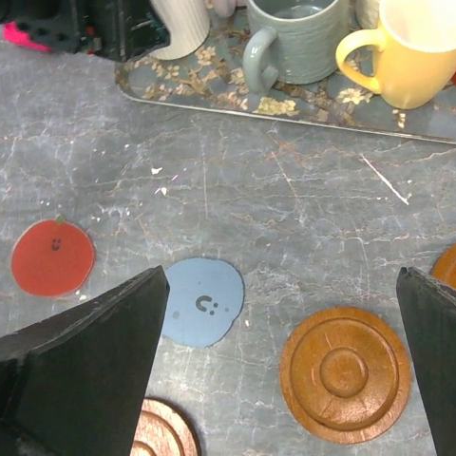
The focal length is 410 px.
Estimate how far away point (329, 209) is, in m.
0.396
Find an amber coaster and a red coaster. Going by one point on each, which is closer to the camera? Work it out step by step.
Amber coaster: at (344, 370), depth: about 34.8 cm
Red coaster: at (53, 252), depth: about 40.8 cm
Comparison: 34.8 < 40.8
Closer: amber coaster
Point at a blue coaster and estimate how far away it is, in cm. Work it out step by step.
Position in the image: (207, 289)
Opposite edges: (201, 347), (206, 259)
Size in the image = sqrt((206 - 201)^2 + (347 - 259)^2) = 88 px
Real size: about 8.1 cm
Distance = focal length * real size / size in the image = 410 * 8.1 / 88 = 37.7 cm
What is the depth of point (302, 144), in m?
0.418
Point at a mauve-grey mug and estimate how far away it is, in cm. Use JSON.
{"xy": [299, 28], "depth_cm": 35.5}
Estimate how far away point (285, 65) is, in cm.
39.8
